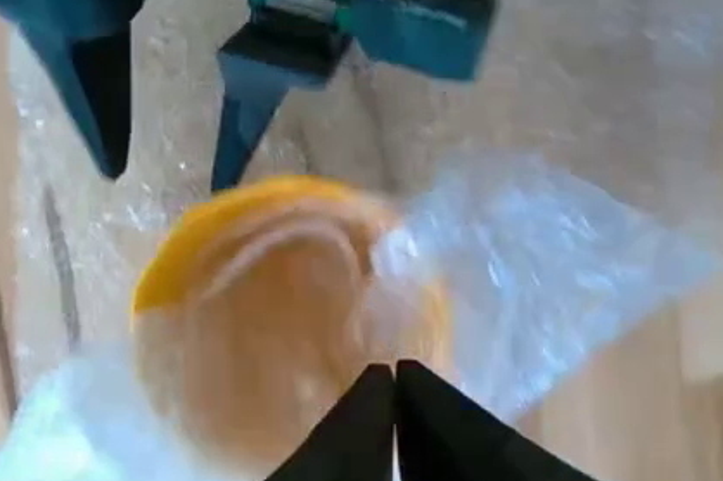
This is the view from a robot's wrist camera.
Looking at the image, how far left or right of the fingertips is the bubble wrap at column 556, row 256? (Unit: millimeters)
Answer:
right: 84 mm
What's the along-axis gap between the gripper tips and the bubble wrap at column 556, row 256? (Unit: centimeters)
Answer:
approximately 15.1 cm
